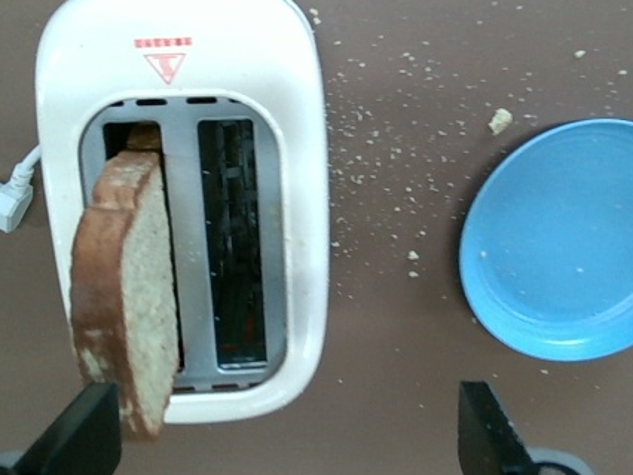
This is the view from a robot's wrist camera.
<question>If the gripper must move away from the white toaster near [201, 55], should it shift right or left in this view?</question>
<answer>Right.</answer>
<question>In a selfie-style mirrored version of this photo, is the blue plate near [587, 236] on the left side?</question>
<answer>Yes.</answer>
